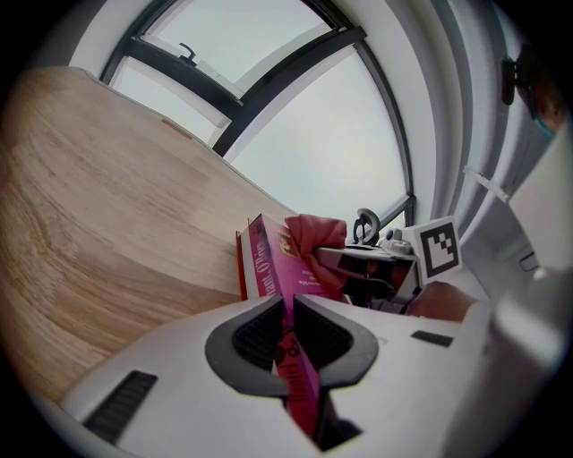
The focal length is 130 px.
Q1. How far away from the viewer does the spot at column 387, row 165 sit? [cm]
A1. About 97.7 cm

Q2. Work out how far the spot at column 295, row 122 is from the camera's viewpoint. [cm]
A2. About 68.5 cm

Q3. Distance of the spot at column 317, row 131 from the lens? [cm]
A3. About 73.9 cm

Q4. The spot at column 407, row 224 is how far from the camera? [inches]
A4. About 63.7 in

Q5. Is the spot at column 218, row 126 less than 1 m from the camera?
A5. Yes

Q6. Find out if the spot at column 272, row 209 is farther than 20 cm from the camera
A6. Yes

